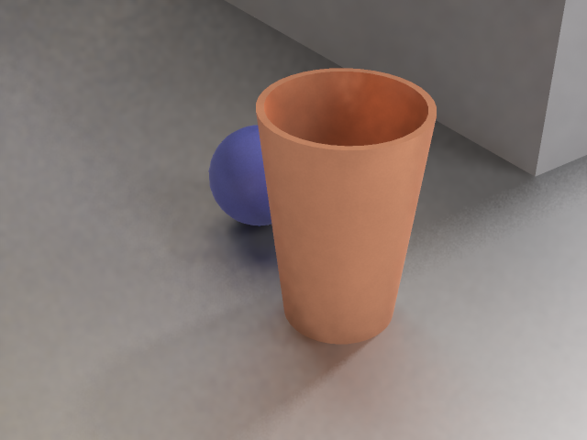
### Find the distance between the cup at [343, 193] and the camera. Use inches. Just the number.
12.5

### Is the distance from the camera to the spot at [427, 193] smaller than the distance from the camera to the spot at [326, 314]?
no

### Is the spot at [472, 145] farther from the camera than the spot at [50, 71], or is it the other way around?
spot at [50, 71]

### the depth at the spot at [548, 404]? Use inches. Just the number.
13.3

